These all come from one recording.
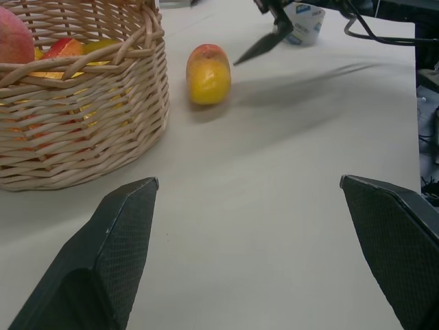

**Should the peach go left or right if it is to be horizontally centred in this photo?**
Right.

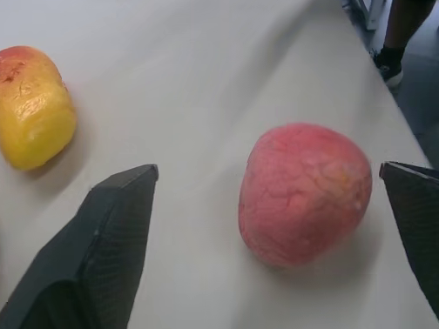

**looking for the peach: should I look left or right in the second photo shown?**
Right.

